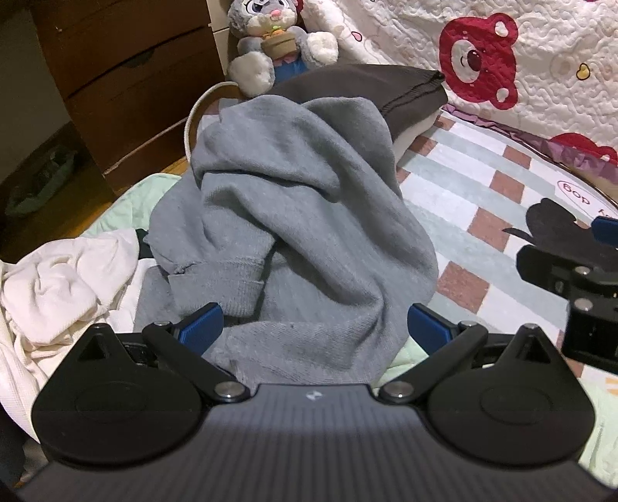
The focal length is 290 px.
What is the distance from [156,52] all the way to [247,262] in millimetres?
479

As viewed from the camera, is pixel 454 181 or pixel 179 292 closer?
pixel 179 292

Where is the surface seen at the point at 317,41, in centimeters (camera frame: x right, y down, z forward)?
(1.4, -52.5, 64.1)

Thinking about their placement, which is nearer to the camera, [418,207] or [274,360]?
[274,360]

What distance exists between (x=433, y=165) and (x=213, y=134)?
1.242 ft

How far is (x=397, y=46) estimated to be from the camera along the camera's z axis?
2.044ft

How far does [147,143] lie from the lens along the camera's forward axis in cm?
50.5

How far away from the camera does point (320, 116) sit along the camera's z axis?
1.140 feet

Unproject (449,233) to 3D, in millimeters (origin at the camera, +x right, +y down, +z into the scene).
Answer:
(201, -7, 388)

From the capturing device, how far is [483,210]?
16.18 inches

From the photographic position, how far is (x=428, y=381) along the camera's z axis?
6.2 centimetres

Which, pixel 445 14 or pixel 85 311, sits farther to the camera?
pixel 445 14

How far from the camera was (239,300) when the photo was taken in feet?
0.85

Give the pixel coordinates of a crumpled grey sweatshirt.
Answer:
[294, 232]

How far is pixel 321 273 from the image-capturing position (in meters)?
0.29

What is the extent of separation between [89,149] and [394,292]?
1.913 ft

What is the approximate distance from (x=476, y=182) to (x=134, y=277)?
0.56 meters

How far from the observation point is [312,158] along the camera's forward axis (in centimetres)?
34.2
